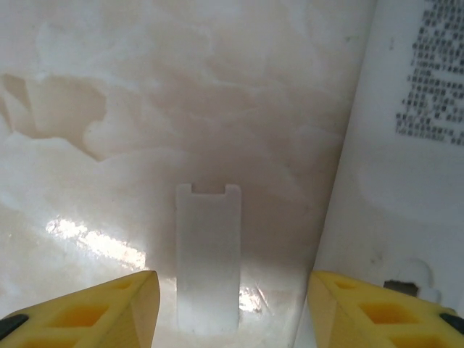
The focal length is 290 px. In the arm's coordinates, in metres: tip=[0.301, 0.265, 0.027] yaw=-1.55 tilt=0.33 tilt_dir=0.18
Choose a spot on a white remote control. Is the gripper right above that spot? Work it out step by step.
White remote control: at (406, 145)
Where the gripper would land: (236, 260)
Error right in the picture ≈ 0.053 m
Error up in the picture ≈ 0.045 m
Picture right, in the arm's axes = (cos(yaw), sin(yaw)) = (cos(-1.55), sin(-1.55)) = (0.021, -1.000)
Picture up, in the arm's axes = (-sin(yaw), cos(yaw)) = (1.000, 0.021)
Move = error right × picture right + error up × picture up = 0.053 × (0.021, -1.000) + 0.045 × (1.000, 0.021) = (0.046, -0.052) m
New position = tip + move = (0.301, 0.265) + (0.046, -0.052) = (0.347, 0.213) m
Distance to move = √(0.046² + (-0.052)²) = 0.069 m
Lined up (within 0.02 m)? 0.069 ≥ 0.02, so no
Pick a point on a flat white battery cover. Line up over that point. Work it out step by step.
Flat white battery cover: at (207, 257)
Where the gripper would land: (236, 260)
Error right in the picture ≈ -0.011 m
Error up in the picture ≈ 0.000 m
Picture right, in the arm's axes = (cos(yaw), sin(yaw)) = (cos(-1.55), sin(-1.55)) = (0.021, -1.000)
Picture up, in the arm's axes = (-sin(yaw), cos(yaw)) = (1.000, 0.021)
Move = error right × picture right + error up × picture up = -0.011 × (0.021, -1.000) + 0.000 × (1.000, 0.021) = (0.000, 0.011) m
New position = tip + move = (0.301, 0.265) + (0.000, 0.011) = (0.301, 0.276) m
Distance to move = √(0.000² + 0.011²) = 0.011 m
Lined up already (within 0.02 m)? 0.011 < 0.02, so yes
